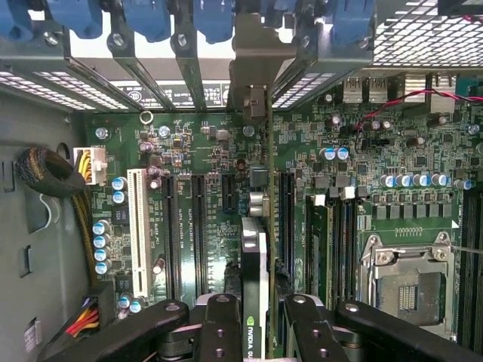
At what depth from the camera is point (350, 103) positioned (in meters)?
0.205

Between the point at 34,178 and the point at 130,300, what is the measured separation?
0.109 m

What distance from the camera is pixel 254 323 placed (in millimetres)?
142

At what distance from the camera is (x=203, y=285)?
214 millimetres

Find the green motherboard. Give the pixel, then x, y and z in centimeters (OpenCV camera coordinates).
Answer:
(188,150), at (-3.6, -2.3, 20.6)

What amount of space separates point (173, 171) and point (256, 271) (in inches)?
3.90

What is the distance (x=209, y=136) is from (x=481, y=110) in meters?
0.205

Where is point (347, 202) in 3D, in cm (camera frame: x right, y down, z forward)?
(7.7, 1.3, 21.3)

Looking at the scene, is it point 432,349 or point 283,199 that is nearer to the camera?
point 432,349

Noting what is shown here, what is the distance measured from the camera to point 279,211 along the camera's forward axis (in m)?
0.212

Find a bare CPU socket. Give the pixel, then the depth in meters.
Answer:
(411, 282), 0.225 meters

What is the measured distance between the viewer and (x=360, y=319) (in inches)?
3.51

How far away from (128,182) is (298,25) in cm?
14.3

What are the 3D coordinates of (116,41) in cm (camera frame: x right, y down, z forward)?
(-3.9, -4.6, 9.3)

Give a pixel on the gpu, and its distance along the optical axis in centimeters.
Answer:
(254, 256), 13.9 centimeters

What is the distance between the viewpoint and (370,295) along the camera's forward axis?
22.2 centimetres

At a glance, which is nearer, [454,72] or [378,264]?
[454,72]

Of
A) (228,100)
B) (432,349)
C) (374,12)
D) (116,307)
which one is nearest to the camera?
(432,349)

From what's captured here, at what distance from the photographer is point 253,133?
0.684ft

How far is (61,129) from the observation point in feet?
0.594
